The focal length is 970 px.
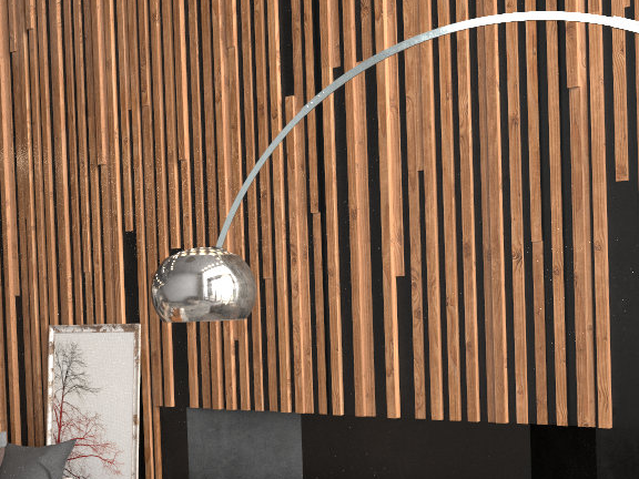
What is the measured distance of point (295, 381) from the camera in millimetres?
4628

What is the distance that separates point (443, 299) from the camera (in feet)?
13.9

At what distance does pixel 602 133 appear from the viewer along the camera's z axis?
389 cm

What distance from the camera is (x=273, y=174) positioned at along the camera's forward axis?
4739 millimetres

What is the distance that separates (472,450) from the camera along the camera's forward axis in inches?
182

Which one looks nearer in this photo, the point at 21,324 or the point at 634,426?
the point at 634,426

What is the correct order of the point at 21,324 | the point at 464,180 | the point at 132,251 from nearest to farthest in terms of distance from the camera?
the point at 464,180 < the point at 132,251 < the point at 21,324

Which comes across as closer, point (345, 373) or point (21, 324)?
point (345, 373)

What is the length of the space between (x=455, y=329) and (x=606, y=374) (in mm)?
656

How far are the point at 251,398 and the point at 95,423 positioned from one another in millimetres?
1050

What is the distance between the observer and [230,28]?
16.1 ft

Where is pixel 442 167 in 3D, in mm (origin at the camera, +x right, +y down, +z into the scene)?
(523, -303, 4282)

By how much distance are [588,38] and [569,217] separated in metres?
0.70

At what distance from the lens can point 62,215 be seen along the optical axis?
555 centimetres

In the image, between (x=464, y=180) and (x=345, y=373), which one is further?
(x=345, y=373)

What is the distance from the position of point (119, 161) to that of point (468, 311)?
2228 mm

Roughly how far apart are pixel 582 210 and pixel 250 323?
1725 millimetres

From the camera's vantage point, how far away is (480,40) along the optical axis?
420 centimetres

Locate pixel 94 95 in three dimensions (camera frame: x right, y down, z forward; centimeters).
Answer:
(-126, -80, 546)

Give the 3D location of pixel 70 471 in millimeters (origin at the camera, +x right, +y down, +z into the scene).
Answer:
(-1416, 1319, 5352)

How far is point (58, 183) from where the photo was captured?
5598 mm

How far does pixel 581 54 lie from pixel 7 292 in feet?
11.8

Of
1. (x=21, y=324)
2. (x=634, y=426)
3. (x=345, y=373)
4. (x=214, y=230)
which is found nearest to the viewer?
(x=634, y=426)
